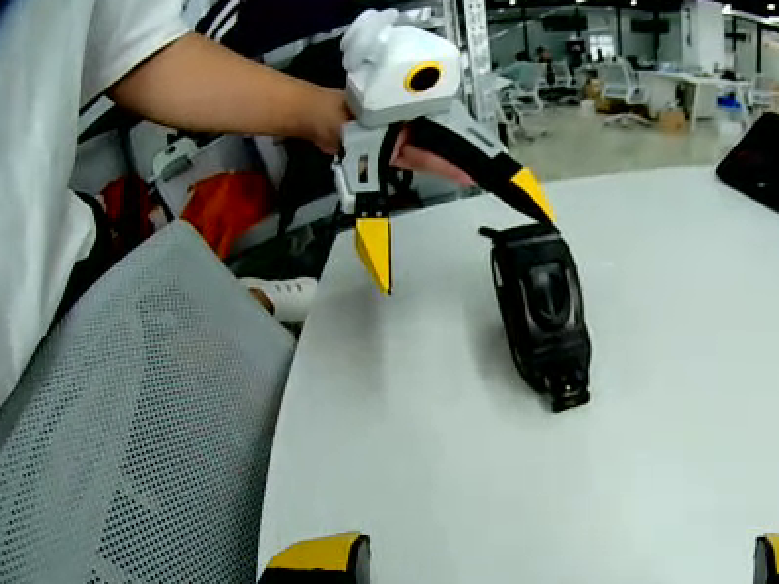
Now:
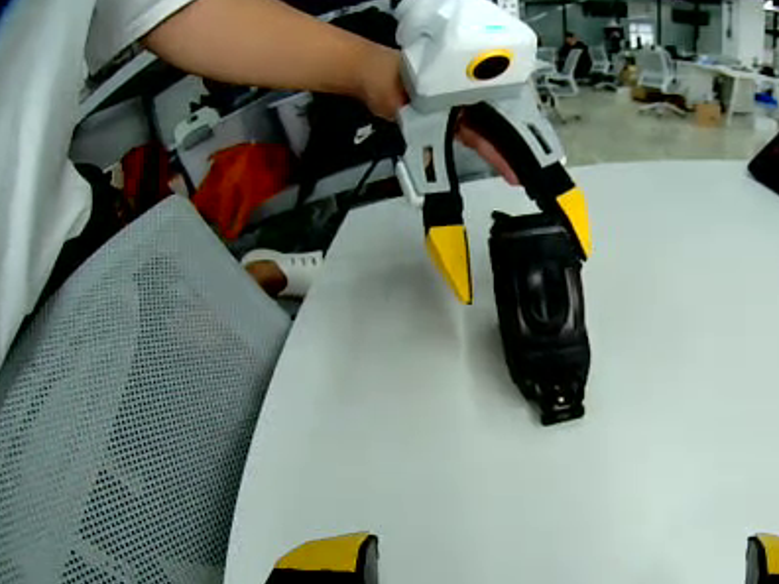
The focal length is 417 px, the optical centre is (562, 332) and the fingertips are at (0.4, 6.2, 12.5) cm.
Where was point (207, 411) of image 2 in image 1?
[222, 433]
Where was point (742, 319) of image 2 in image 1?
[722, 310]
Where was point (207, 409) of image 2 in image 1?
[222, 431]
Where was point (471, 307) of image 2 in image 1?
[472, 312]
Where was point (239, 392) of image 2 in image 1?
[251, 413]
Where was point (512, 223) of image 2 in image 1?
[507, 235]
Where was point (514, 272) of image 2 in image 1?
[519, 276]
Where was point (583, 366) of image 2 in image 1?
[584, 358]
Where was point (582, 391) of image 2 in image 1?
[587, 379]
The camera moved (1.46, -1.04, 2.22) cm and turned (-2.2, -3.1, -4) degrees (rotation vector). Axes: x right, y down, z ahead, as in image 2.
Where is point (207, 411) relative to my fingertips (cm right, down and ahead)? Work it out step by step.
In image 1: (222, 433)
Lens distortion: too large to triangulate
Estimated depth: about 20.0 cm
Right of the camera: about -23.8 cm
Down from the camera: about 5.3 cm
From the fingertips = (right, down, depth) - fingertips = (-23.8, 5.3, 20.0) - (0.4, 6.2, 12.5) = (-24.2, -0.9, 7.5) cm
Would closing now pinch that exact spot? no
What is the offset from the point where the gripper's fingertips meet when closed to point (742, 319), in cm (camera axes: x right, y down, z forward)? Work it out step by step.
In image 1: (722, 310)
Lens distortion: small
Corrected for the turn = (722, 310) rotated by (2.2, 3.1, 4) degrees = (751, 306)
Parallax in y = 306 - 319 = -13 px
Pixels from centre = 306 - 332 = -26 px
Depth = (focal length * move down - pixels from centre * move ahead) / parallax = (417 * (-1.04) - (-26) * 2.22) / (-13) = (-433.68 - (-57.72)) / (-13) = -375.96 / (-13) = 28.9 cm
Right of the camera: about 13.3 cm
Down from the camera: about -1.0 cm
From the fingertips = (right, down, depth) - fingertips = (13.3, -1.0, 28.9) - (0.4, 6.2, 12.5) = (12.9, -7.2, 16.4) cm
Would closing now pinch that exact spot? no
